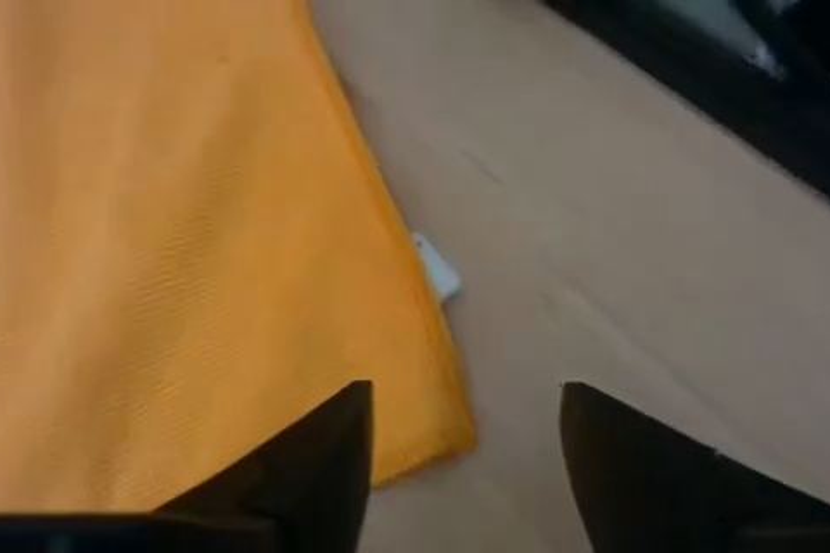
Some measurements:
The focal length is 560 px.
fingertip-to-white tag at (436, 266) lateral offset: Left 0.3 inches.
